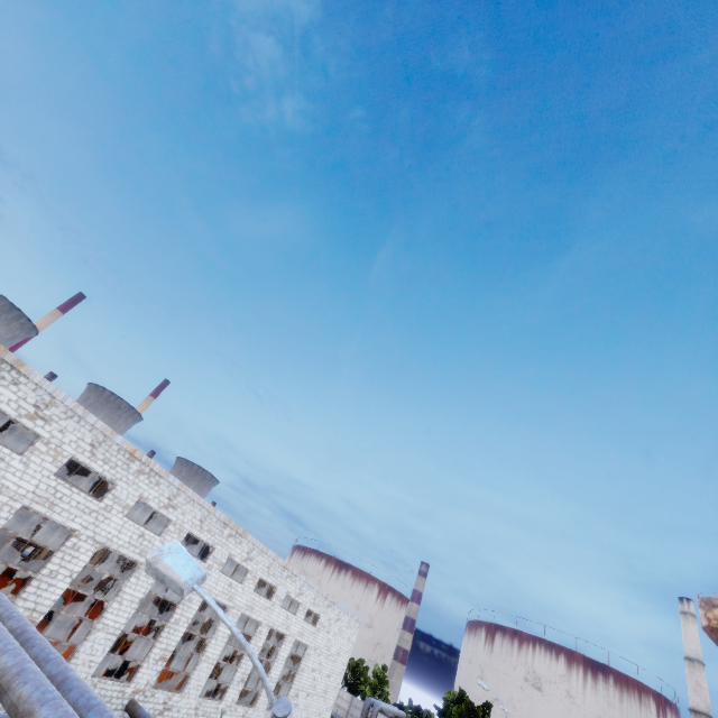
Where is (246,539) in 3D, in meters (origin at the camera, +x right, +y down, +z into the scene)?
(-8.56, 13.68, 27.27)

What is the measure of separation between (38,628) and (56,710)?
20017 millimetres

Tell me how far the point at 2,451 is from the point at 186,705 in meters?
20.8

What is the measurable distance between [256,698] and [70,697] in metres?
30.8

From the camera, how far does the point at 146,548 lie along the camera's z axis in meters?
20.8

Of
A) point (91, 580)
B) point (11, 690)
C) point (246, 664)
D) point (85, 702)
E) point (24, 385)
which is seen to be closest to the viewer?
point (11, 690)

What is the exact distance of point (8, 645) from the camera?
7.20m

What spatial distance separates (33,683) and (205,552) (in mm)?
45620

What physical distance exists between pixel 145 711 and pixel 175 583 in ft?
78.5

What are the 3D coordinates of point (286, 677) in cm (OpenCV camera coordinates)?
(-687, 3020, 3409)

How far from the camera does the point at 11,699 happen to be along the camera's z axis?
6.24 meters

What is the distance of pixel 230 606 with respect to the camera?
2627cm

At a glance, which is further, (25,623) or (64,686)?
(25,623)

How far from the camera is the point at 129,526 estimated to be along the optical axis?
1997cm

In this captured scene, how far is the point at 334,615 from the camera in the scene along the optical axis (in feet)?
126

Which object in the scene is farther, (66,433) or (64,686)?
(66,433)

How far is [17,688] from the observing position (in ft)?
20.9

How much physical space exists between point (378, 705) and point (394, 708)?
6114 mm

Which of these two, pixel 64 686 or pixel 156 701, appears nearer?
pixel 64 686

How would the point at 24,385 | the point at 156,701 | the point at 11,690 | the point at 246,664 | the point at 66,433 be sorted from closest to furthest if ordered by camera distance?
the point at 11,690 < the point at 24,385 < the point at 66,433 < the point at 156,701 < the point at 246,664

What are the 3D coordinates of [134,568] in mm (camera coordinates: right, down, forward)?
(-12815, 11920, 20453)

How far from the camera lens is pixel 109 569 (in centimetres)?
6353

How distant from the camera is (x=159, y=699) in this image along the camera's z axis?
71.9ft
